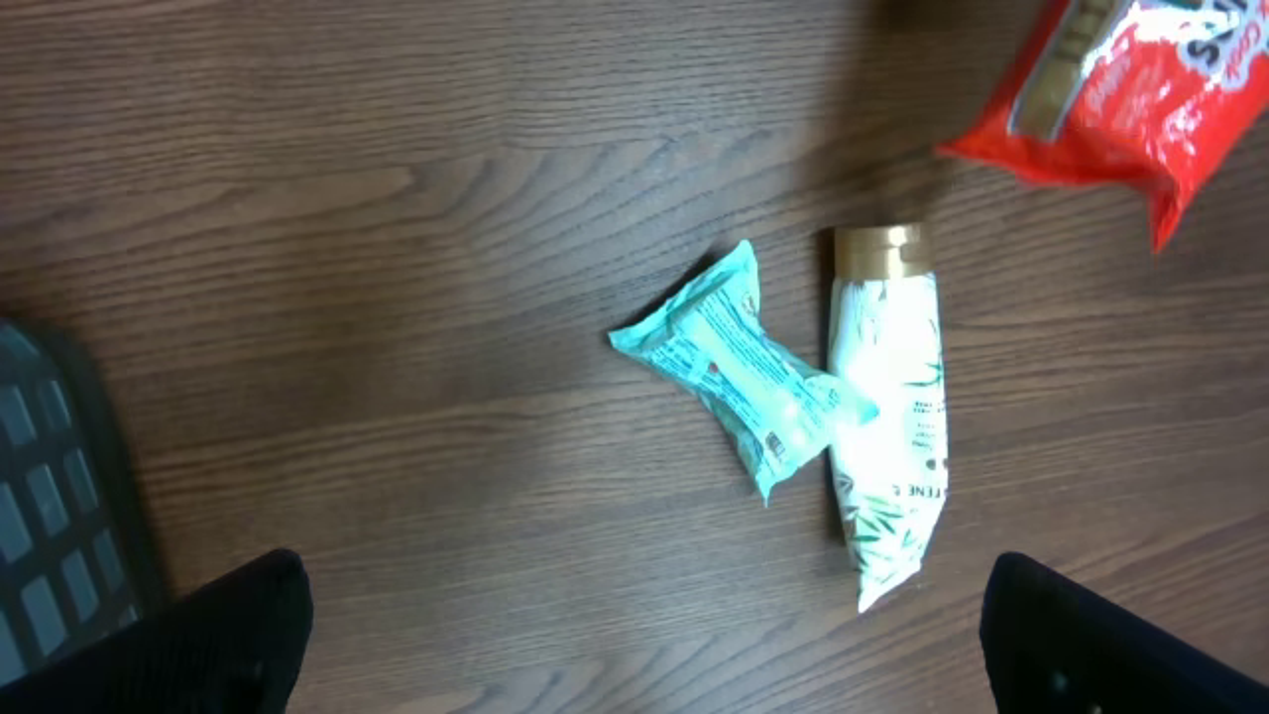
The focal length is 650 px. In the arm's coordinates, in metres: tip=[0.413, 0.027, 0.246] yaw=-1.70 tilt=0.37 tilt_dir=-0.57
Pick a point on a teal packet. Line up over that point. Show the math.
Teal packet: pixel (774, 399)
Spot straight below the gripper: (556, 364)
Gap right in the picture: about 0.108 m
Gap up in the picture: about -0.014 m
Picture right, in the arm's axes = (cos(yaw), sin(yaw)) = (cos(-1.70), sin(-1.70)) = (-0.129, -0.992)
Picture up, in the arm's axes = (-sin(yaw), cos(yaw)) = (0.992, -0.129)
Move = gap right * picture right + gap up * picture up = 0.108 * (-0.129, -0.992) + (-0.014) * (0.992, -0.129) = (-0.028, -0.105) m
Goal = tip + move = (0.413, 0.027) + (-0.028, -0.105) = (0.385, -0.078) m
Distance to move = sqrt((-0.028)^2 + (-0.105)^2) = 0.109 m
Lined up to begin with (within 0.02 m)? 0.109 >= 0.02, so no
